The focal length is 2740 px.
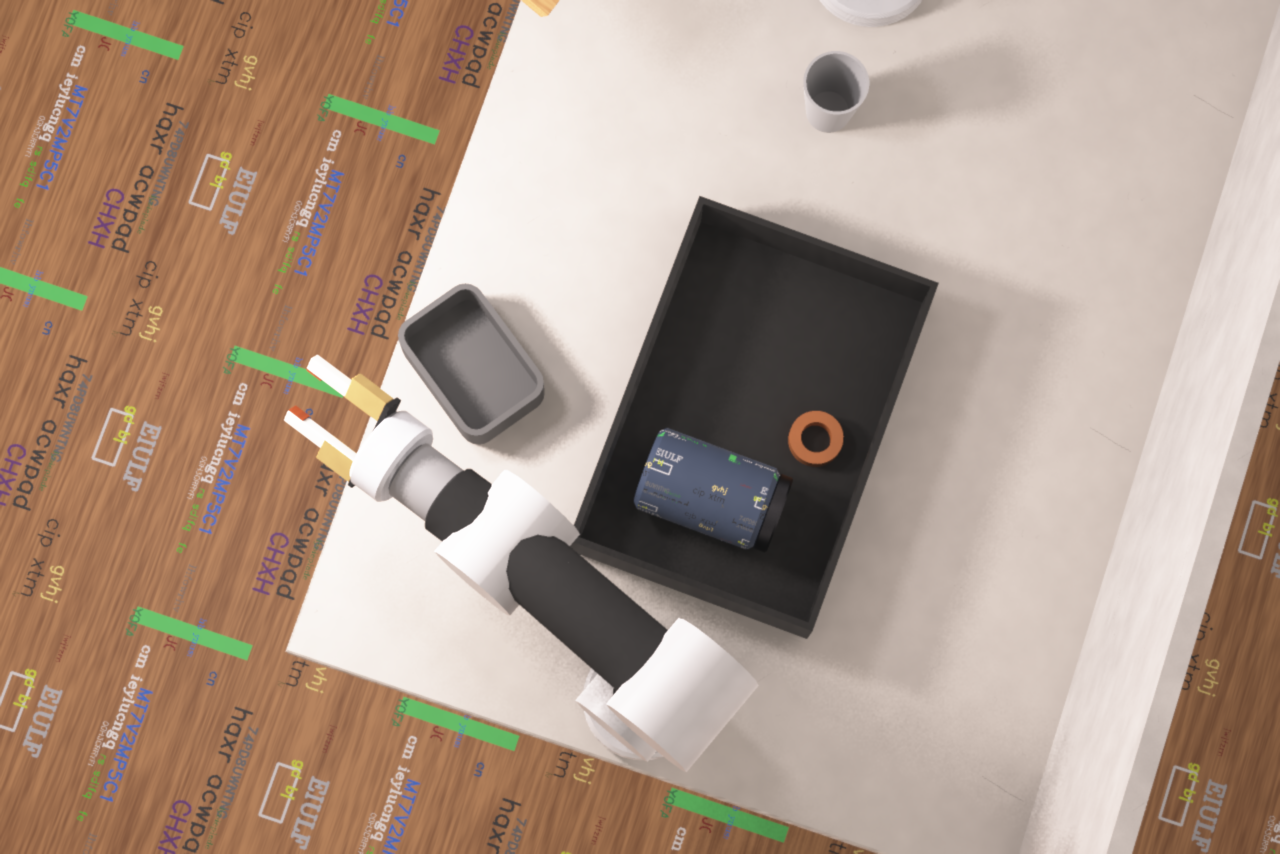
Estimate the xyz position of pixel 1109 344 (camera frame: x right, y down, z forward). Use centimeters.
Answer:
(49.0, -8.6, 286.0)

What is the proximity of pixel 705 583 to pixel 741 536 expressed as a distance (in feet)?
0.278

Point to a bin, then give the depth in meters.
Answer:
(471, 363), 2.843 meters

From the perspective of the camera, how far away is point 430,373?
2841mm

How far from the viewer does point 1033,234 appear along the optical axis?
2.880 metres

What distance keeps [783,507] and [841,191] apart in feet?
1.125

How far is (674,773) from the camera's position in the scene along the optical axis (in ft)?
9.098

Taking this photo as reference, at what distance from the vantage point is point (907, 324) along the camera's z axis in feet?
9.375

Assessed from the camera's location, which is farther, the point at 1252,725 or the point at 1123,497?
the point at 1252,725

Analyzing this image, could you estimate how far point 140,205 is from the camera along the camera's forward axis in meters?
3.696

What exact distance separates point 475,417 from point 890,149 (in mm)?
522

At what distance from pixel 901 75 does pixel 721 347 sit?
1.159 feet

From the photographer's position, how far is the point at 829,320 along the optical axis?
112.48 inches

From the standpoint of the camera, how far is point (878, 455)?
2835mm

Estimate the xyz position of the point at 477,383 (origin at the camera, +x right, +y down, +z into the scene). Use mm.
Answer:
(-168, -45, 2840)

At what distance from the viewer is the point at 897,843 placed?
2.763 meters

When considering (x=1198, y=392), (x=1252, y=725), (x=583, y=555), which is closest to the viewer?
(x=1198, y=392)

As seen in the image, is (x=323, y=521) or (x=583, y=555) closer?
(x=583, y=555)
